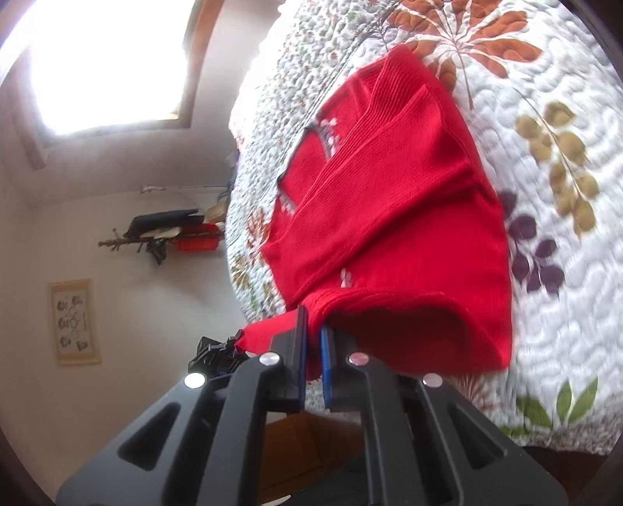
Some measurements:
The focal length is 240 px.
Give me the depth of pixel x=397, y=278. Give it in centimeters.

24.2

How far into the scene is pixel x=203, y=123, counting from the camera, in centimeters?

183.7

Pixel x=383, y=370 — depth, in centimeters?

7.1

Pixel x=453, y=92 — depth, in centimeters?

14.4

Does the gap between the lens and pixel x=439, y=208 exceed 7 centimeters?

Yes

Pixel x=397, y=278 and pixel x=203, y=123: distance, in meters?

2.333

